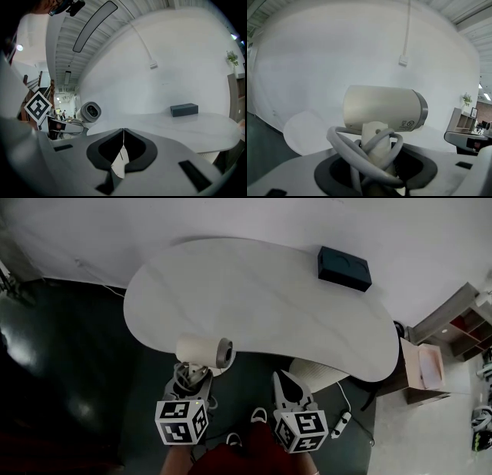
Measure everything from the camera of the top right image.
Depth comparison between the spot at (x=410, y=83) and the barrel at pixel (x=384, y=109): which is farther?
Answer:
The spot at (x=410, y=83).
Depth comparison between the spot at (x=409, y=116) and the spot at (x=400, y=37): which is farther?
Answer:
The spot at (x=400, y=37).
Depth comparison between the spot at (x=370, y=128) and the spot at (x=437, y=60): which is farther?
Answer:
The spot at (x=437, y=60).
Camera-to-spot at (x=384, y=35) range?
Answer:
69.9 cm.
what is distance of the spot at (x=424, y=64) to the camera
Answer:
72.8 cm.
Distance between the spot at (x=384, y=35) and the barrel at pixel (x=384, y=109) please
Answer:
92.7 cm.
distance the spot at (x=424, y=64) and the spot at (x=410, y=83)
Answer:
30.0 cm.
